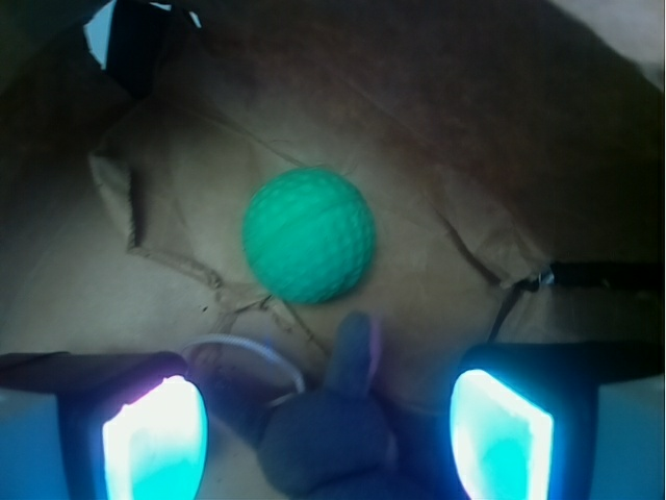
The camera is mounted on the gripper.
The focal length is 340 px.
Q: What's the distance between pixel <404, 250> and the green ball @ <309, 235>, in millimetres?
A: Around 48 mm, point to point.
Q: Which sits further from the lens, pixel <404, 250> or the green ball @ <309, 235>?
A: Pixel <404, 250>, it's more distant.
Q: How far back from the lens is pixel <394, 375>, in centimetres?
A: Estimated at 11.6 cm.
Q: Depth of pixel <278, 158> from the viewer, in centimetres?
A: About 12.7 cm.
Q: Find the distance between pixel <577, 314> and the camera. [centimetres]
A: Somewhere near 10.7 cm.
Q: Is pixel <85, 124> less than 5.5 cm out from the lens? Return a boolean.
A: false
